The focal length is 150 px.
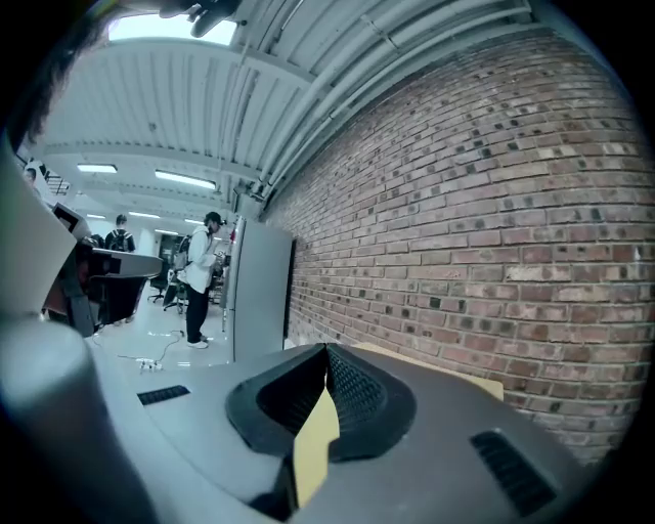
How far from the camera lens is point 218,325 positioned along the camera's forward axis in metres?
2.398

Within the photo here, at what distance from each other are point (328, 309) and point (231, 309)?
86.6cm

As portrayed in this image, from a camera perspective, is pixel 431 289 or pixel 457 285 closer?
pixel 457 285

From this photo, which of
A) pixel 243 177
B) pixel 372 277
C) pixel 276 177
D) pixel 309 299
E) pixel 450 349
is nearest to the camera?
pixel 450 349

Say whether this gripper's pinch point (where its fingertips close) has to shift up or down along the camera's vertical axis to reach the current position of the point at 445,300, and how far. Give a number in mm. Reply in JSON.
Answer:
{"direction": "down", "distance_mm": 73}

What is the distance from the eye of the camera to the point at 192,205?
3097 mm

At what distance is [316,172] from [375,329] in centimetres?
156.8

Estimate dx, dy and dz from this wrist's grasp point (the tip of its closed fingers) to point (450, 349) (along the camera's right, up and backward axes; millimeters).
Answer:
(458, -250, -329)

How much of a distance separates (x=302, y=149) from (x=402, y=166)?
53.68 inches

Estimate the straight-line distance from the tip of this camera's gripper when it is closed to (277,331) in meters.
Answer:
1.576

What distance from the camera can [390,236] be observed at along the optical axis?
72.3 cm

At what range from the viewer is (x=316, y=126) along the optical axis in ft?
4.139

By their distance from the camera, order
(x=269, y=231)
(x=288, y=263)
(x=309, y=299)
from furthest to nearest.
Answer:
1. (x=288, y=263)
2. (x=269, y=231)
3. (x=309, y=299)

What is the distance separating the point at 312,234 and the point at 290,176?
154.6cm

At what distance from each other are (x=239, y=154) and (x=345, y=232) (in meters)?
2.466

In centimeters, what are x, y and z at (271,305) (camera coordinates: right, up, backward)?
(-54.3, -38.3, -144.4)

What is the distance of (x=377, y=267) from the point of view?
769mm

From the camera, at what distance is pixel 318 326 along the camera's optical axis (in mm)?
1122

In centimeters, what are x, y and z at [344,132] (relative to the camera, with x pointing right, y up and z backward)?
(16.0, 125.1, -117.3)

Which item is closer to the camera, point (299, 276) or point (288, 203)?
point (299, 276)

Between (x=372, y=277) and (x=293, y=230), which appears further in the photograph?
(x=293, y=230)

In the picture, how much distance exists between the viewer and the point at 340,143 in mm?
1204

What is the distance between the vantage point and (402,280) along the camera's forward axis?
2.117ft

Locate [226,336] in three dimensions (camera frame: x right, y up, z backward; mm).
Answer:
(-924, -641, -1207)

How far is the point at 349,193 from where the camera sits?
1.016 meters

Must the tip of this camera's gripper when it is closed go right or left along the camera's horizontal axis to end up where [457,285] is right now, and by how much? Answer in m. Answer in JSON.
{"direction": "right", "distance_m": 0.477}

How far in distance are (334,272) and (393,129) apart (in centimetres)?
102.3
